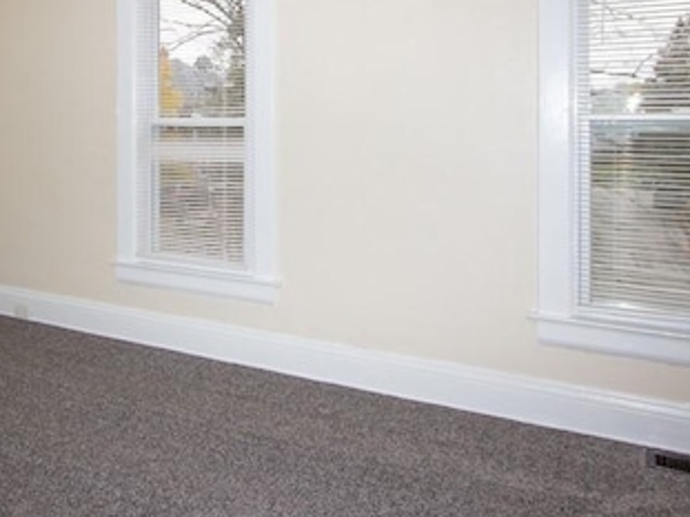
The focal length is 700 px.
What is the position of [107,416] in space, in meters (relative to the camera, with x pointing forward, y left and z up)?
(2.97, 1.04, -0.69)

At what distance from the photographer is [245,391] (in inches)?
133

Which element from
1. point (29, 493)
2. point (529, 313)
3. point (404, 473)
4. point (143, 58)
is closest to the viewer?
point (29, 493)

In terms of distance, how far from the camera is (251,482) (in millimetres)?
2539

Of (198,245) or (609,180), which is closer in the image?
(609,180)

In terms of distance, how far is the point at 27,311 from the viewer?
4288 mm

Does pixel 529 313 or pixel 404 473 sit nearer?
pixel 404 473

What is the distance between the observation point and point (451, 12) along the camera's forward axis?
3156mm

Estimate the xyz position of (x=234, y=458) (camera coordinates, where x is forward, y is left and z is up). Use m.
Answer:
(2.71, 0.44, -0.76)

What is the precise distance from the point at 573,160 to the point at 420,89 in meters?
0.70

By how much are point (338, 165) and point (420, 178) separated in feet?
1.33

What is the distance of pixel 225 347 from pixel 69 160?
60.2 inches

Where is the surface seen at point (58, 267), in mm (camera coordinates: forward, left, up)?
(4197, 1821, -66)

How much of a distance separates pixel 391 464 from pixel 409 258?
3.24 feet

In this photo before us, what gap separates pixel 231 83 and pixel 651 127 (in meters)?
1.97

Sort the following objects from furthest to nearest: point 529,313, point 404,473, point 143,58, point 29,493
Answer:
point 143,58
point 529,313
point 404,473
point 29,493

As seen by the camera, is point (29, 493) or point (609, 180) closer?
point (29, 493)

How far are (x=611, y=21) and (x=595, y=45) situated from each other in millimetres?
108

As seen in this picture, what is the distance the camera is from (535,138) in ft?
10.2

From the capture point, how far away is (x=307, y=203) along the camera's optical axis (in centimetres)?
354

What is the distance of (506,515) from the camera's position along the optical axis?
97.8 inches

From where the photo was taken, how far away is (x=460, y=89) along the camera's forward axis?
3.19 m

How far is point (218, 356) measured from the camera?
12.5 feet
